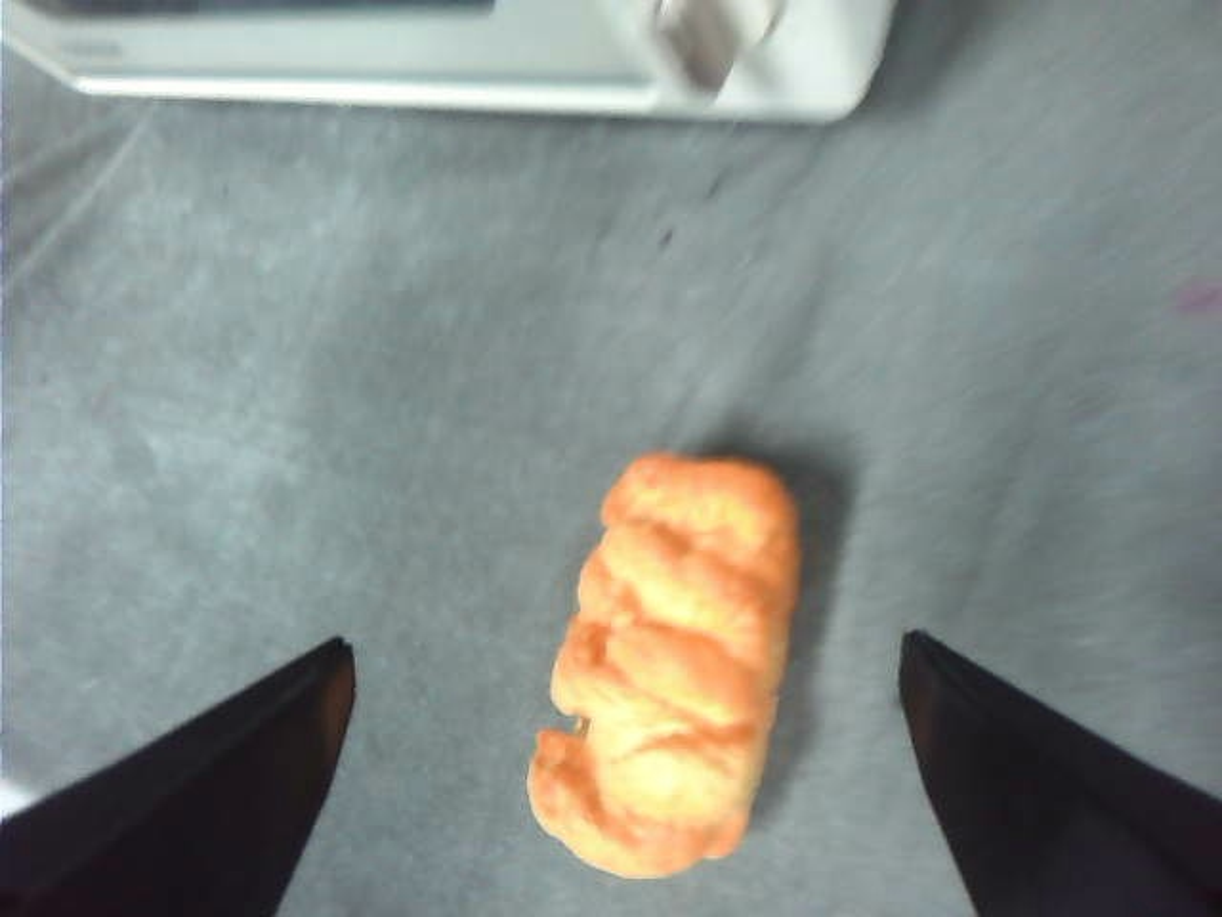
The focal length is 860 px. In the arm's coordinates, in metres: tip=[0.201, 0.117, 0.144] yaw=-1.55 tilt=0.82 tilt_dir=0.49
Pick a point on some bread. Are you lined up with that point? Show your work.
Bread: at (674, 660)
Spot straight below the gripper: (830, 709)
Error right in the picture ≈ -0.026 m
Error up in the picture ≈ 0.009 m
Picture right, in the arm's axes = (cos(yaw), sin(yaw)) = (cos(-1.55), sin(-1.55)) = (0.021, -1.000)
Picture up, in the arm's axes = (-sin(yaw), cos(yaw)) = (1.000, 0.021)
Move = error right × picture right + error up × picture up = -0.026 × (0.021, -1.000) + 0.009 × (1.000, 0.021) = (0.008, 0.026) m
Goal = tip + move = (0.201, 0.117) + (0.008, 0.026) = (0.209, 0.143) m
Distance to move = √(0.008² + 0.026²) = 0.027 m
Lined up (within 0.02 m)? 0.027 ≥ 0.02, so no
